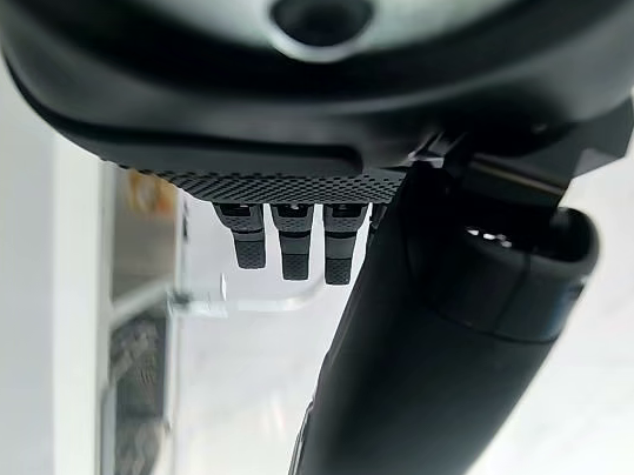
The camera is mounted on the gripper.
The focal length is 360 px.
How much distance separates the camera from pixel x=220, y=466? A rough figure will do. Approximately 0.79 meters.
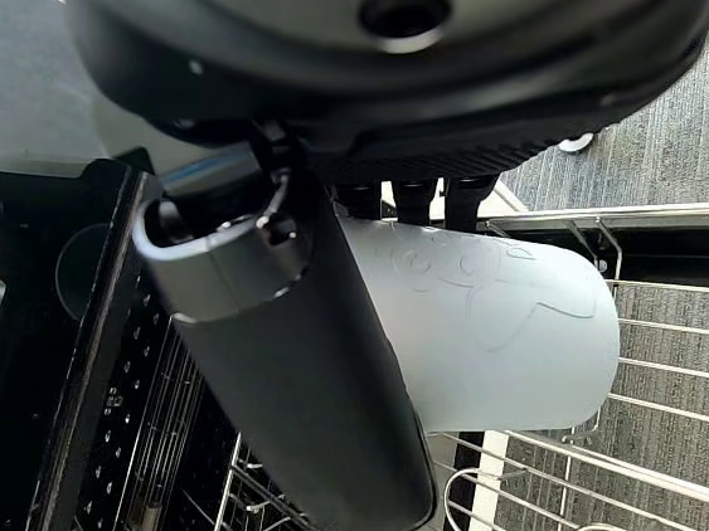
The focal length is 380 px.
How much distance separates the camera from pixel x=516, y=144? A rough figure will do. Approximately 0.06 meters.
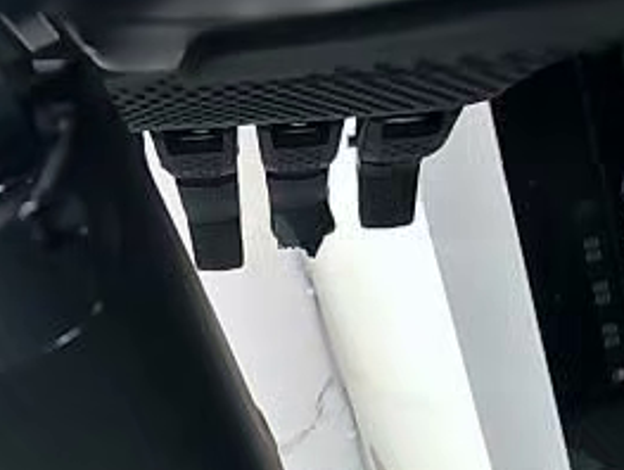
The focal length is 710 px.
How much distance separates the camera from pixel x=129, y=430? A rough figure will do. Approximately 0.06 meters.
